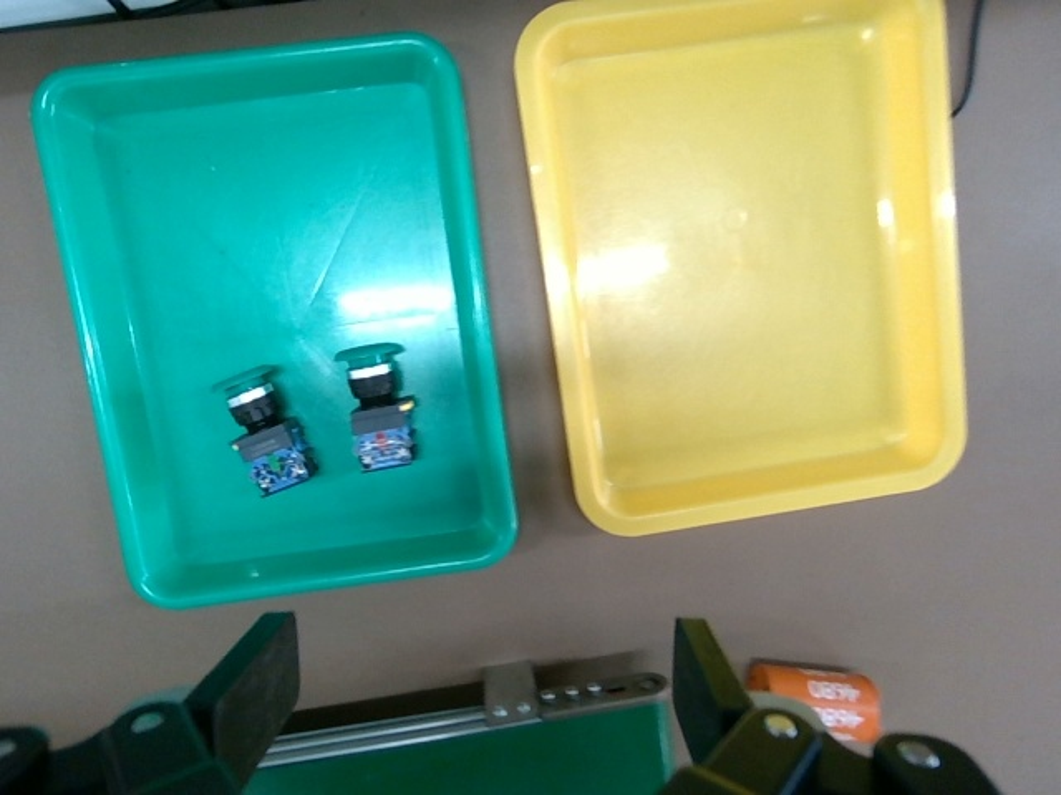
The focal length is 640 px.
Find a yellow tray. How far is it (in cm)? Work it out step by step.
Pixel: (738, 158)
Edges: (545, 271), (954, 249)
Apparent size = √((954 − 545)² + (271 − 249)²) = 410 px
Real size ≈ 26.5 cm
Depth = focal length × real size ÷ apparent size = 640 × 26.5 ÷ 410 = 41.4 cm
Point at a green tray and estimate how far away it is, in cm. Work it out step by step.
Pixel: (262, 206)
Edges: (239, 51), (311, 588)
Apparent size = √((311 − 239)² + (588 − 51)²) = 542 px
Real size ≈ 33.3 cm
Depth = focal length × real size ÷ apparent size = 640 × 33.3 ÷ 542 = 39.3 cm
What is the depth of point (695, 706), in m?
0.13
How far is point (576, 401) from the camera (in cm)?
40.8
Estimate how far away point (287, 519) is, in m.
0.43
